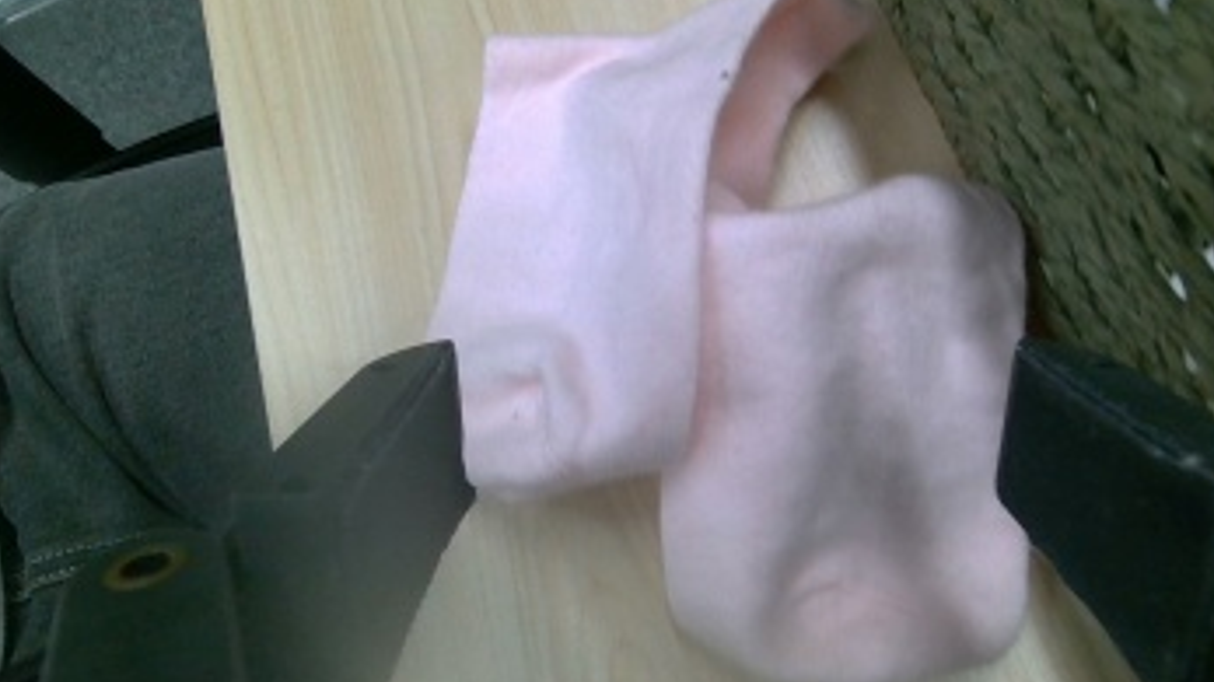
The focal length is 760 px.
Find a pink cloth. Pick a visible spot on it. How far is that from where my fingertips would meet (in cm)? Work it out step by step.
Where the fingertips would meet: pixel (723, 383), depth ≈ 11.2 cm
Pink cloth: pixel (711, 341), depth ≈ 14.1 cm
Ahead = object depth - fingertip depth = 14.1 - 11.2 = 2.9 cm
Right of the fingertips ≈ 0.0 cm
Down from the fingertips ≈ -0.6 cm
Straight-line distance = √(ahead² + right² + down²) = √(2.9² + 0.0² + (-0.6)²) = 3.0 cm
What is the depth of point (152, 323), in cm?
29.1
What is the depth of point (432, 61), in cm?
21.4
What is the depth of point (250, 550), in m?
0.07
